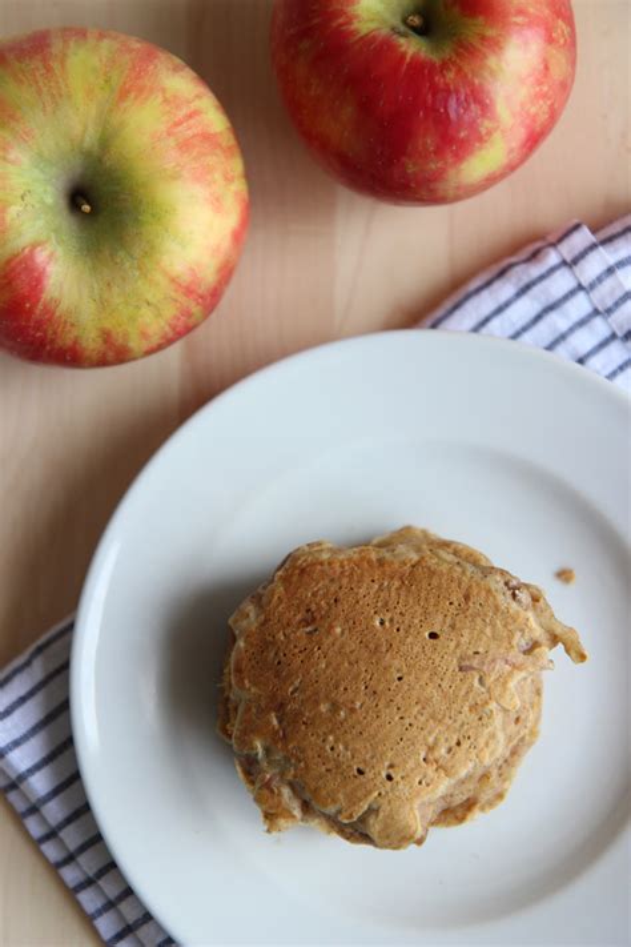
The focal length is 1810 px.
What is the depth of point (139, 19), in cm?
55.9
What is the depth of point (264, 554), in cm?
55.0
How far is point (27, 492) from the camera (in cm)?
55.8
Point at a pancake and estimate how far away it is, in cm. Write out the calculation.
Position in the image: (385, 686)
Opposite edges: (236, 753), (553, 614)
Apparent size = sqrt((553 - 236)^2 + (753 - 614)^2) = 346 px
Physical size: about 9.8 cm
Distance = focal length * physical size / apparent size = 1810 * 9.8 / 346 = 51.3 cm
